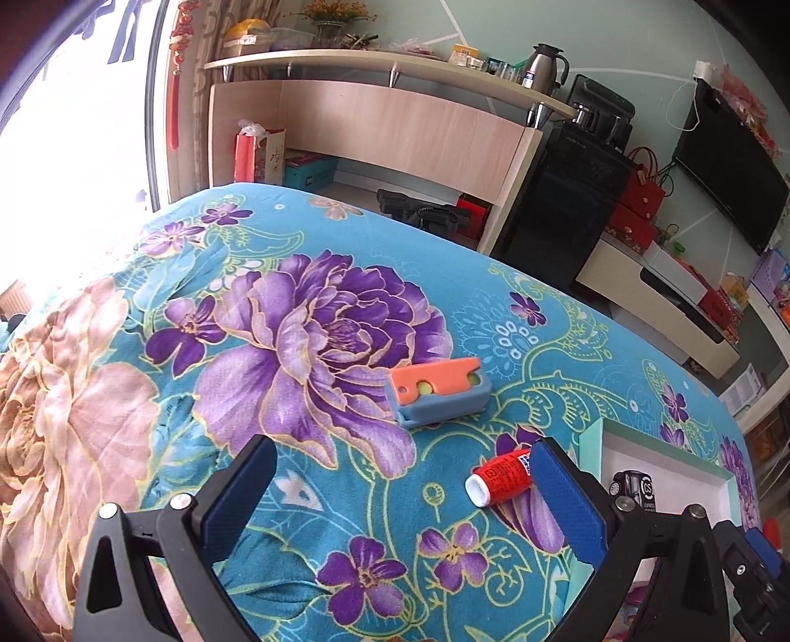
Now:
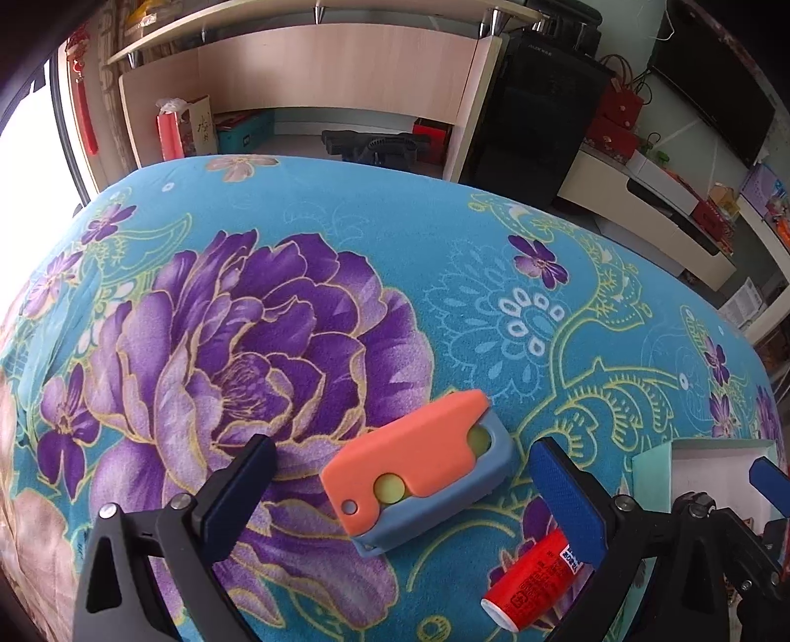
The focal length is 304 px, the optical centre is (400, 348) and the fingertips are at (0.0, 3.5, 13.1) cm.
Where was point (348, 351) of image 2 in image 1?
[406, 331]
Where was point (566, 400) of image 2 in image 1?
[531, 386]
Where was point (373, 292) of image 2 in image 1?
[422, 306]
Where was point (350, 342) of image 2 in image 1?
[407, 327]
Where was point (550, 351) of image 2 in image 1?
[524, 358]
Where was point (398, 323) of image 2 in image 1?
[435, 324]
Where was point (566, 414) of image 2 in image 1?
[530, 393]
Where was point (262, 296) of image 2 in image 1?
[357, 293]
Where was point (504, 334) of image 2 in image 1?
[496, 342]
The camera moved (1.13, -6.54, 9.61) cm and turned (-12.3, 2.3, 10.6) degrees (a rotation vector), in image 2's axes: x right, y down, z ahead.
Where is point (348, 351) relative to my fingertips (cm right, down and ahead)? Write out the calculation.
Same point in image 1: (406, 331)
Lens distortion: small
Without the rotation = (406, 331) rotated by (12.3, -2.3, -10.6) degrees = (384, 264)
Parallax in y = 264 - 351 = -87 px
Pixels from centre = 264 - 348 = -84 px
Depth = (focal length * move down - pixels from centre * move ahead) / parallax = (304 * (-6.54) - (-84) * 9.61) / (-87) = (-1988.16 - (-807.24)) / (-87) = -1180.92 / (-87) = 13.6 cm
Right of the camera = (x - centre x) * depth / focal length = (348 - 400) * 13.6 / 304 = -2.3 cm
Down from the camera = (y - centre y) * depth / focal length = (351 - 348) * 13.6 / 304 = 0.1 cm
Offset = (right, down, depth) - fingertips = (-2.3, 0.1, 13.6) - (0.0, 3.5, 13.1) = (-2.3, -3.4, 0.5) cm
Between the fingers? no
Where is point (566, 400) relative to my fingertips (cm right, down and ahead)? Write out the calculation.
Same point in image 1: (531, 386)
Lens distortion: large, but it has little effect on this depth
Without the rotation = (531, 386) rotated by (12.3, -2.3, -10.6) degrees = (516, 297)
Parallax in y = 297 - 400 = -103 px
Pixels from centre = 297 - 348 = -51 px
Depth = (focal length * move down - pixels from centre * move ahead) / parallax = (304 * (-6.54) - (-51) * 9.61) / (-103) = (-1988.16 - (-490.11)) / (-103) = -1498.05 / (-103) = 14.5 cm
Right of the camera ≈ 8.9 cm
Down from the camera ≈ 2.8 cm
Offset = (right, down, depth) - fingertips = (8.9, 2.8, 14.5) - (0.0, 3.5, 13.1) = (8.9, -0.7, 1.4) cm
Between the fingers? no
